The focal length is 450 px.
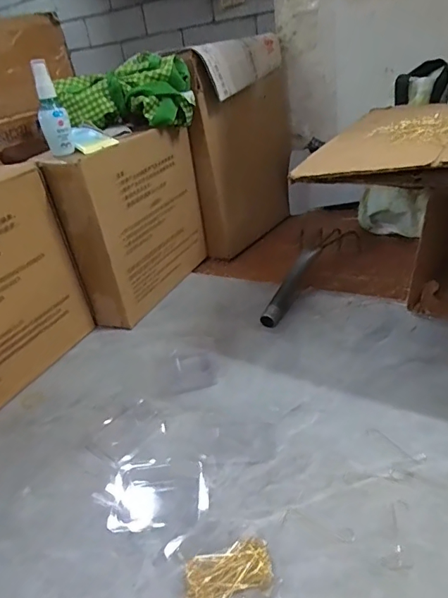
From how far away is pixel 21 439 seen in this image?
549 millimetres

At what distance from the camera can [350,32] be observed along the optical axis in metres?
0.930

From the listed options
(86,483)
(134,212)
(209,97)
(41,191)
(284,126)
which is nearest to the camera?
(86,483)

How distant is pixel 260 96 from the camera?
94.6 centimetres

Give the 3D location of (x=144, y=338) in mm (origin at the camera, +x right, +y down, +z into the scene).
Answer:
(-124, 62, 701)

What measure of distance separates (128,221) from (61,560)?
18.33 inches

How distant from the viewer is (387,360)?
0.575 m

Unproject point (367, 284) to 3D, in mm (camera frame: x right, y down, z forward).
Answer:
(251, -25, 791)

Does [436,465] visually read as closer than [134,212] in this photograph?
Yes

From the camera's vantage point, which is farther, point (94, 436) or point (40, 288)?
point (40, 288)

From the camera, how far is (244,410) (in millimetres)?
539

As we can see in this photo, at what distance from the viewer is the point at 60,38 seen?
83.4 centimetres

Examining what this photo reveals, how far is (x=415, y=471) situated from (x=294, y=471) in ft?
0.378

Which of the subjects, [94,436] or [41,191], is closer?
[94,436]

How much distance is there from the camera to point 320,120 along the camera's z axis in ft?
3.517

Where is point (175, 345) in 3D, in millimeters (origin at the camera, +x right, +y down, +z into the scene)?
(-70, 67, 659)

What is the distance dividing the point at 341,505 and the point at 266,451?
3.75 inches

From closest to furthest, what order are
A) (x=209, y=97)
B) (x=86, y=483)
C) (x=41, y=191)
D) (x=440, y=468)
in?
(x=440, y=468) → (x=86, y=483) → (x=41, y=191) → (x=209, y=97)

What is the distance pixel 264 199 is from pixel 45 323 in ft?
1.855

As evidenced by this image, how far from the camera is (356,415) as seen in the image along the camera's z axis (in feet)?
1.647

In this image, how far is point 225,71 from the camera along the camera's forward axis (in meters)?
0.795

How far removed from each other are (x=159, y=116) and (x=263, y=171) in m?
0.336

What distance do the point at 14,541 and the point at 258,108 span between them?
34.02 inches
